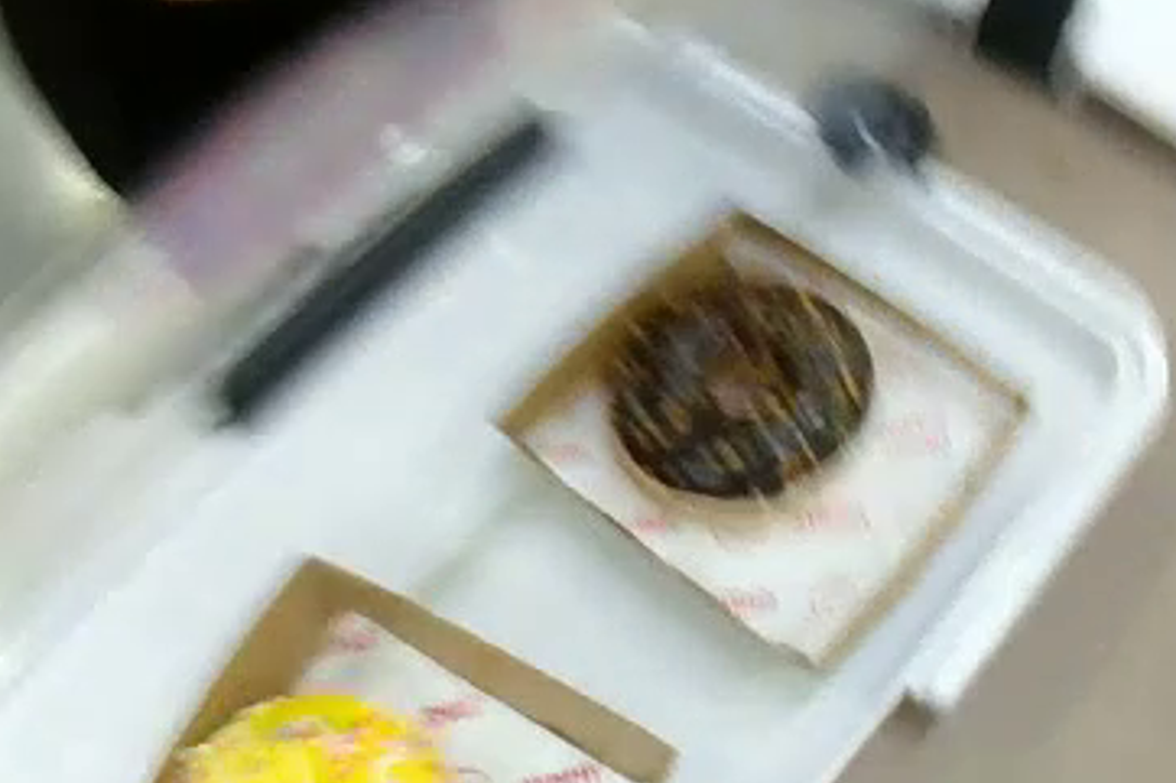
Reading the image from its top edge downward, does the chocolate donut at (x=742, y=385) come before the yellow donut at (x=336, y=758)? Yes
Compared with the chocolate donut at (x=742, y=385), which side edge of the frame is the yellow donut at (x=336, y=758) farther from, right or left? Right
